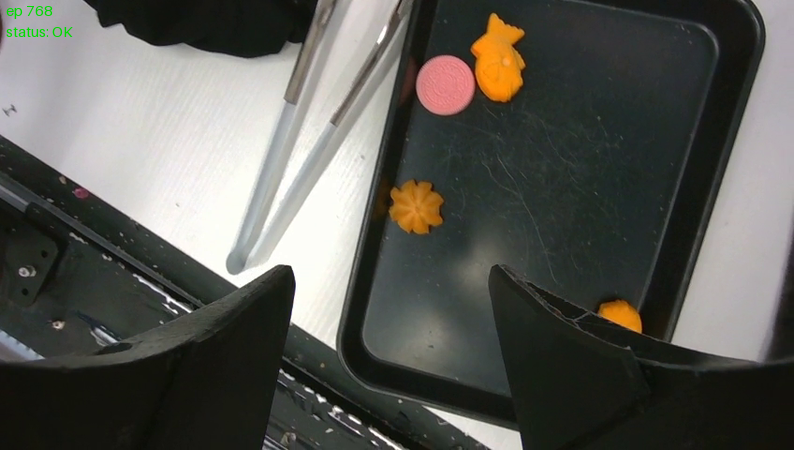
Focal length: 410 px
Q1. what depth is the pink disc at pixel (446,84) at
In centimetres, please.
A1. 31.1 centimetres

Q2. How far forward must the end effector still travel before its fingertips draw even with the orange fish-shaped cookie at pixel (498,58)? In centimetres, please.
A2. 20.2 centimetres

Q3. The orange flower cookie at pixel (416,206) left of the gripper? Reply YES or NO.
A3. NO

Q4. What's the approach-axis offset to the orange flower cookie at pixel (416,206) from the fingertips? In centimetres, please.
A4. 13.0 centimetres

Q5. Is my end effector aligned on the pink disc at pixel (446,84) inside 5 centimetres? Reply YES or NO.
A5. NO

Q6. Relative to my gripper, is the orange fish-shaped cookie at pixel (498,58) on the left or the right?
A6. right

